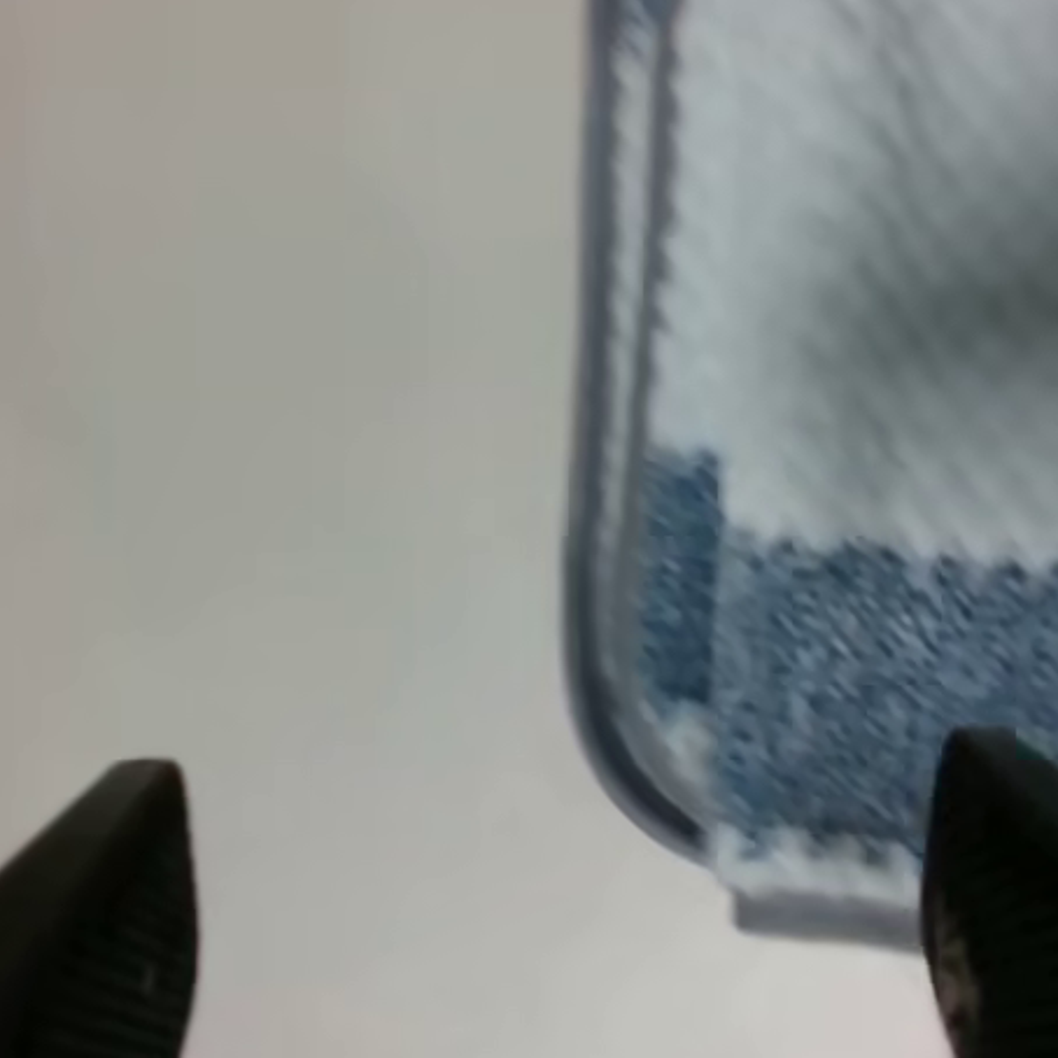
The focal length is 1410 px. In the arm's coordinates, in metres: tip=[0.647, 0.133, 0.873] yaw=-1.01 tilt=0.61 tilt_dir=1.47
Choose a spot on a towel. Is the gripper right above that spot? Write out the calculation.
Towel: pixel (926, 264)
Going straight down, the gripper lands at: (829, 692)
Error right in the picture ≈ 0.012 m
Error up in the picture ≈ 0.060 m
Picture right, in the arm's axes = (cos(yaw), sin(yaw)) = (cos(-1.01), sin(-1.01)) = (0.532, -0.847)
Picture up, in the arm's axes = (-sin(yaw), cos(yaw)) = (0.847, 0.532)
Move = error right * picture right + error up * picture up = 0.012 * (0.532, -0.847) + 0.060 * (0.847, 0.532) = (0.057, 0.022) m
New position = tip + move = (0.647, 0.133) + (0.057, 0.022) = (0.704, 0.155) m
Distance to move = sqrt(0.057^2 + 0.022^2) = 0.061 m
Lined up (within 0.02 m)? 0.061 >= 0.02, so no
